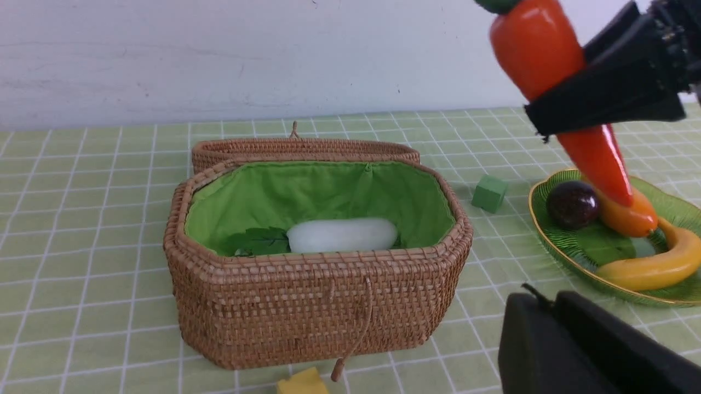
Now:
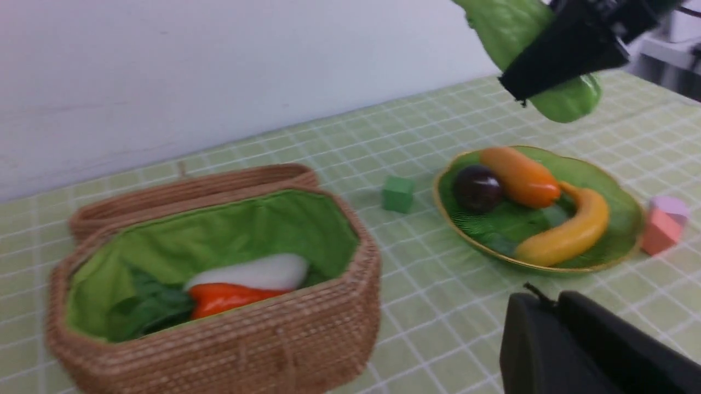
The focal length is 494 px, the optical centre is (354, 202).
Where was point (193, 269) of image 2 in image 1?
[290, 215]
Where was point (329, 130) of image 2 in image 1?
[431, 122]
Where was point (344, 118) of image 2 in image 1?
[447, 113]
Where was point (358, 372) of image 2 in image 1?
[421, 341]
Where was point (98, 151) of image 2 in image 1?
[222, 97]
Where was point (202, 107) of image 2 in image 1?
[320, 76]
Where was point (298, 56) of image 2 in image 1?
[419, 45]
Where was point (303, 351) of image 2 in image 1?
[382, 306]
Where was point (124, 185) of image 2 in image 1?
[237, 133]
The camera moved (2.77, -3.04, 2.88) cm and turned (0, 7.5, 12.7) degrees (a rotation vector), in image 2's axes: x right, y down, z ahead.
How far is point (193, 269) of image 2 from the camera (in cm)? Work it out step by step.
Match in image 1: (290, 215)
Lens distortion: small
Without the rotation = (290, 215) rotated by (0, -7.5, -12.7) degrees = (228, 237)
Parallax in x = 228 - 193 = 35 px
Pixels from centre = 228 - 354 = -126 px
Depth = (focal length * move right - pixels from centre * move ahead) / parallax = (494 * 2.77 - (-126) * 2.88) / 35 = (1368.38 - (-362.88)) / 35 = 1731.26 / 35 = 49.5 cm
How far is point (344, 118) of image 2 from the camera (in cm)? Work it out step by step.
Match in image 1: (447, 113)
Lens distortion: small
Without the rotation = (447, 113) rotated by (0, -7.5, -12.7) degrees = (360, 103)
Parallax in x = 360 - 344 = 16 px
Pixels from centre = 360 - 354 = 6 px
Depth = (focal length * move right - pixels from centre * move ahead) / parallax = (494 * 2.77 - 6 * 2.88) / 16 = (1368.38 - 17.28) / 16 = 1351.1 / 16 = 84.4 cm
